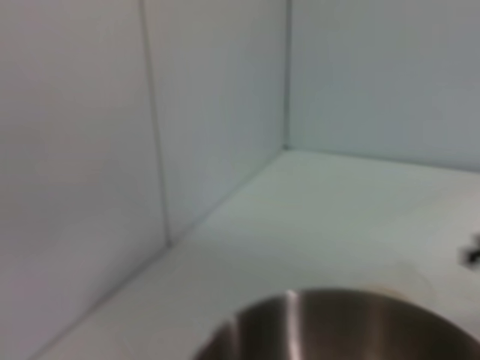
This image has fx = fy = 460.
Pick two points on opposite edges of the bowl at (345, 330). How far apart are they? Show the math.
True size ≈ 17.7 cm
Edge pixels: (223, 324), (454, 324)
Apparent size = 454 − 223 = 231 px
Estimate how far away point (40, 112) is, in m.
0.41
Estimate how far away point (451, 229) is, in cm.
61.8
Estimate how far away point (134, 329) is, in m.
0.48
